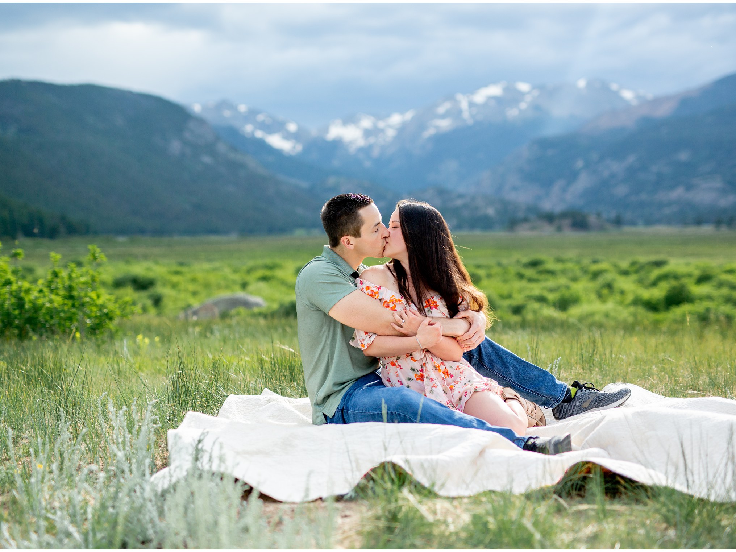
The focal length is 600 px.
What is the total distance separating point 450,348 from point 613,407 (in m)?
1.25

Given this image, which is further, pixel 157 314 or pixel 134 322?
pixel 157 314

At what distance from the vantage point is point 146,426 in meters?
3.15

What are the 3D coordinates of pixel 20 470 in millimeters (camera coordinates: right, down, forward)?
(-1922, 1077, 3397)

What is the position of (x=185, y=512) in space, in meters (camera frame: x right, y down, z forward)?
(-0.83, 1.07, 2.76)

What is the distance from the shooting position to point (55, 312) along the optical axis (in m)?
9.22

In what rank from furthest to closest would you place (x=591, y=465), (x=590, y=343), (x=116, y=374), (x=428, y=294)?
1. (x=590, y=343)
2. (x=116, y=374)
3. (x=428, y=294)
4. (x=591, y=465)

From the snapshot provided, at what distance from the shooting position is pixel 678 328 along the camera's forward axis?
34.4 feet

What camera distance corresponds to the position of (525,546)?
8.05 feet

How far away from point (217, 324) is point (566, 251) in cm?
5567

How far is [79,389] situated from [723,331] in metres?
9.23

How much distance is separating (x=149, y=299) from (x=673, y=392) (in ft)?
79.9

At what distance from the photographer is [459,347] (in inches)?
150

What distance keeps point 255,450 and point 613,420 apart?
201cm

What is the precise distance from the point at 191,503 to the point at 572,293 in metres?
25.3

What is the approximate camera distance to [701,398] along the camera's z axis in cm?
395

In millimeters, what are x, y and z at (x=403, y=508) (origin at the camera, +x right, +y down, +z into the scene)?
(157, 1036, 2694)

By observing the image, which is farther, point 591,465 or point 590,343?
point 590,343

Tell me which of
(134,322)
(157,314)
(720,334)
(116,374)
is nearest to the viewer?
(116,374)

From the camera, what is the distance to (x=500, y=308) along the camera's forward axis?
22802 mm

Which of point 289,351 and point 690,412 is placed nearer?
point 690,412

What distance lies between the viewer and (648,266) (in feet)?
120

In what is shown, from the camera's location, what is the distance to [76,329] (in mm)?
9232
